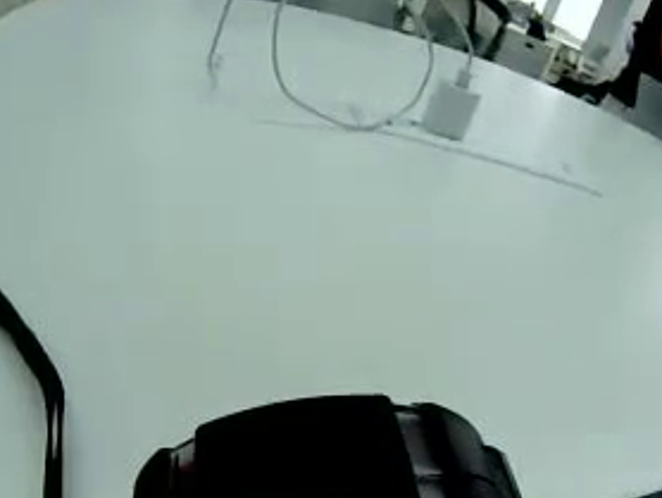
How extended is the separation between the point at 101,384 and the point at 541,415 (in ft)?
0.653

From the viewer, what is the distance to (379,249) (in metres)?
0.300

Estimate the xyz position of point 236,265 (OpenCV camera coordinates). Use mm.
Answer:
(-48, 8, 252)

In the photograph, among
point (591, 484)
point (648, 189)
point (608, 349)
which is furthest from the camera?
point (648, 189)

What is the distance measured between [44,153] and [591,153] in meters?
0.716

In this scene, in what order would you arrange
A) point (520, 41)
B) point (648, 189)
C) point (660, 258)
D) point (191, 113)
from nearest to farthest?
1. point (191, 113)
2. point (660, 258)
3. point (648, 189)
4. point (520, 41)

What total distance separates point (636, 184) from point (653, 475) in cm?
57.1

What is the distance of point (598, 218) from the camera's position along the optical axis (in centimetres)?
47.1

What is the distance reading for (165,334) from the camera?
8.02 inches

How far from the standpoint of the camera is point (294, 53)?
0.622 m

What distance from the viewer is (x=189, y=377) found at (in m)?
0.189

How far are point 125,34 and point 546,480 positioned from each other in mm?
614

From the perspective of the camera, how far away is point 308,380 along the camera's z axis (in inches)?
8.07

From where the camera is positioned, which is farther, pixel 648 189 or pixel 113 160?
pixel 648 189

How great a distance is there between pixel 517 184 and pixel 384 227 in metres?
0.207

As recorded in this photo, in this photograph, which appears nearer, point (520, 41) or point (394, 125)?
point (394, 125)

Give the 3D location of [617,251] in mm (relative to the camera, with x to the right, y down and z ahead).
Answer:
(267, -2, 417)

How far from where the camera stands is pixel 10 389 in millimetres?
156

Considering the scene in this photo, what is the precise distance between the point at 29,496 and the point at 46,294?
0.099 meters

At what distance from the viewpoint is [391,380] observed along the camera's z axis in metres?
0.217

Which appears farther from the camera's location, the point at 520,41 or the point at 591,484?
the point at 520,41

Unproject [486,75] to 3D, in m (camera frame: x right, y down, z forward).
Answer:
(0.302, -0.345, 0.917)

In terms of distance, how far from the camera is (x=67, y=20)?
562 millimetres
